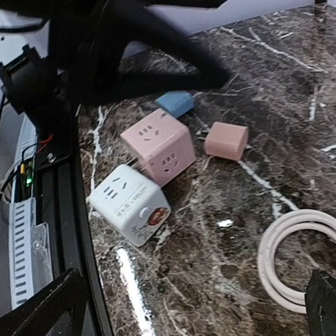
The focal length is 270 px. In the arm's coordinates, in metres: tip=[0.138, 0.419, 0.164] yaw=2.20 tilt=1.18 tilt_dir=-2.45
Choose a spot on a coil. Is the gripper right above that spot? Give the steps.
Coil: pixel (310, 257)
Spot straight below the gripper: (223, 324)
Gap right in the image ~ 0.088 m
Gap up in the image ~ 0.056 m
Image right, in the arm's axes = (cos(yaw), sin(yaw)) = (cos(2.20), sin(2.20)) = (-0.589, 0.808)
Image up, in the arm's axes = (-sin(yaw), cos(yaw)) = (-0.808, -0.589)
Move = gap right * image right + gap up * image up = 0.088 * (-0.589, 0.808) + 0.056 * (-0.808, -0.589) = (-0.097, 0.038) m
New position = tip + move = (0.138, 0.419) + (-0.097, 0.038) = (0.041, 0.457) m
Length of the move = sqrt((-0.097)**2 + 0.038**2) = 0.104 m
Lined up (within 0.02 m)? 0.104 >= 0.02, so no
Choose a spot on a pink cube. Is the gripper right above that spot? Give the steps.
Pink cube: pixel (158, 145)
Spot straight below the gripper: (223, 324)
Gap right in the image ~ -0.057 m
Gap up in the image ~ 0.170 m
Image right, in the arm's axes = (cos(yaw), sin(yaw)) = (cos(2.20), sin(2.20)) = (-0.589, 0.808)
Image up, in the arm's axes = (-sin(yaw), cos(yaw)) = (-0.808, -0.589)
Move = gap right * image right + gap up * image up = -0.057 * (-0.589, 0.808) + 0.170 * (-0.808, -0.589) = (-0.104, -0.146) m
New position = tip + move = (0.138, 0.419) + (-0.104, -0.146) = (0.034, 0.273) m
Length of the move = sqrt((-0.104)**2 + (-0.146)**2) = 0.179 m
Lined up (within 0.02 m)? 0.179 >= 0.02, so no
